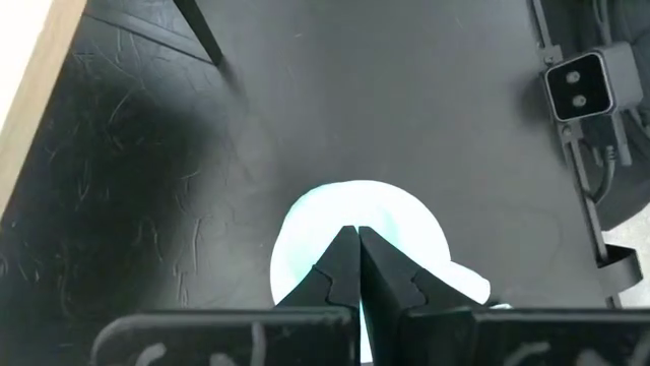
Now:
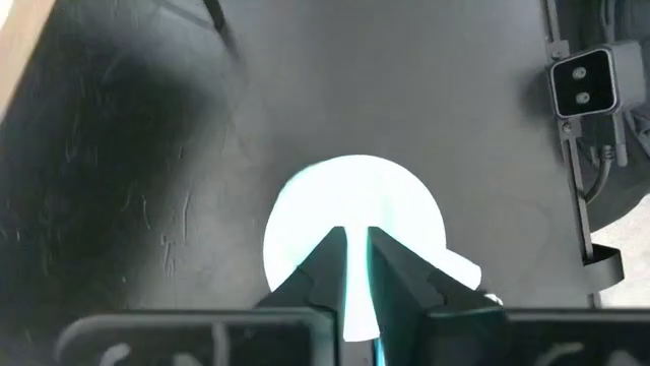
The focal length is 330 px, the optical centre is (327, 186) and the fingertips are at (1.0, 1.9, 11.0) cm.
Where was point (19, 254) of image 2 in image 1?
[40, 293]
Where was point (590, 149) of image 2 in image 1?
[593, 150]
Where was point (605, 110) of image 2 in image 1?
[603, 112]
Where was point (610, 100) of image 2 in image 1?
[607, 101]
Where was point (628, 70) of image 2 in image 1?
[621, 71]
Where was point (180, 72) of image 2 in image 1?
[182, 106]
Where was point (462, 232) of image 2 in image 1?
[464, 243]
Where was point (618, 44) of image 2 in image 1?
[608, 47]
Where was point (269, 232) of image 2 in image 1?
[275, 254]
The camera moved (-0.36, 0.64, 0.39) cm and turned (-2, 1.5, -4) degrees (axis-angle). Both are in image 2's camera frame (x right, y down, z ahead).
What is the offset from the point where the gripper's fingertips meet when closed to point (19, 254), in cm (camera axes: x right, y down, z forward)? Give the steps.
Same point in image 1: (40, 293)
Lens distortion: small
Without the rotation = (40, 293) rotated by (2, -1.5, 4) degrees = (21, 262)
Shift in y = 262 - 254 = 8 px, too small to triangulate
Depth by eye ≈ 21.4 cm
Right of the camera ≈ -20.2 cm
Down from the camera ≈ 4.5 cm
From the fingertips = (right, down, depth) - fingertips = (-20.2, 4.5, 21.4) - (1.0, 1.9, 11.0) = (-21.2, 2.6, 10.4) cm
Would closing now pinch that exact spot? no
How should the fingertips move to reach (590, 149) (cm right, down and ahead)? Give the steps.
Same point in image 1: (593, 150)
Lens distortion: small
Without the rotation = (593, 150) rotated by (2, -1.5, 4) degrees = (582, 157)
Shift in x = 582 - 590 = -8 px, too small to triangulate
Depth by eye ≈ 24.8 cm
Right of the camera ≈ 20.0 cm
Down from the camera ≈ -2.8 cm
From the fingertips = (right, down, depth) - fingertips = (20.0, -2.8, 24.8) - (1.0, 1.9, 11.0) = (19.0, -4.7, 13.8) cm
Would closing now pinch that exact spot? no
